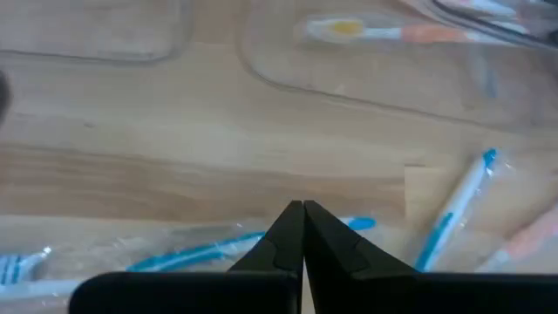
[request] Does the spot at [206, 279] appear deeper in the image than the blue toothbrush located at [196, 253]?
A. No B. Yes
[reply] A.
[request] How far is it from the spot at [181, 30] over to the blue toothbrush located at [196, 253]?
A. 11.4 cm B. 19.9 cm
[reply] A.
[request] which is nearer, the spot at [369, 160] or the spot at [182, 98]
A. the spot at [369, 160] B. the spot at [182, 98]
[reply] B.
